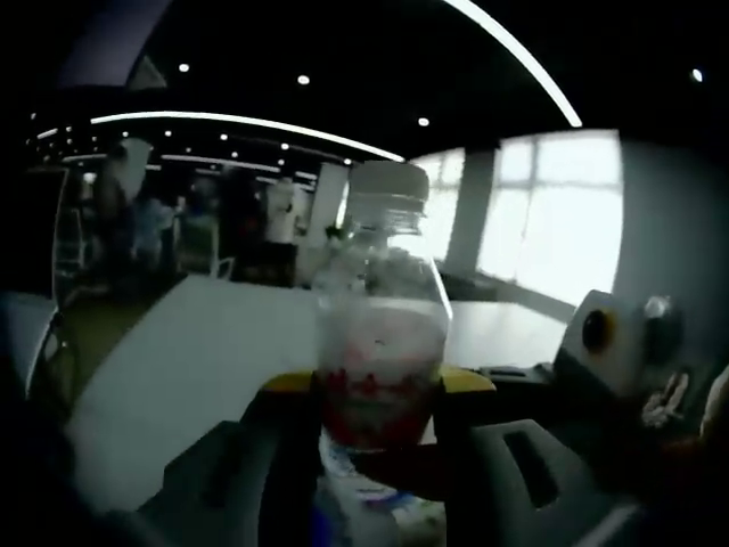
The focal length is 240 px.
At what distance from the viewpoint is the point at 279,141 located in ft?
14.38

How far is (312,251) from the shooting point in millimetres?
2710

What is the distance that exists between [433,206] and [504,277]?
1698 mm

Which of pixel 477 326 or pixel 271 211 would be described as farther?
pixel 271 211

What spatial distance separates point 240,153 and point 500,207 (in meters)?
5.03

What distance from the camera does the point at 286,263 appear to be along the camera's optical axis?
2.60 metres

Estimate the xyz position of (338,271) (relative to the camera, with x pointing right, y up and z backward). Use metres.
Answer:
(-0.013, -0.002, -0.086)

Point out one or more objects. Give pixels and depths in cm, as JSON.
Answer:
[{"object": "bottle", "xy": [379, 331], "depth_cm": 7.6}]

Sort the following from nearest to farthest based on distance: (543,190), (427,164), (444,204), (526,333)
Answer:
(526,333), (543,190), (444,204), (427,164)

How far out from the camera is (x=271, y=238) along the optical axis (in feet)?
7.96

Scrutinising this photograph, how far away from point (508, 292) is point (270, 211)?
2662 mm

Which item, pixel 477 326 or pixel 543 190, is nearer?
pixel 477 326

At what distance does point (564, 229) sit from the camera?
1.74m

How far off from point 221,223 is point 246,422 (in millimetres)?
2662

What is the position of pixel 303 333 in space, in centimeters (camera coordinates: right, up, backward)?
(-21.3, -19.9, -69.0)

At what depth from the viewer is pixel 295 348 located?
1.947 ft

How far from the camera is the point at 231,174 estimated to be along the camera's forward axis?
2360 millimetres

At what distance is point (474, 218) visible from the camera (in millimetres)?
2829
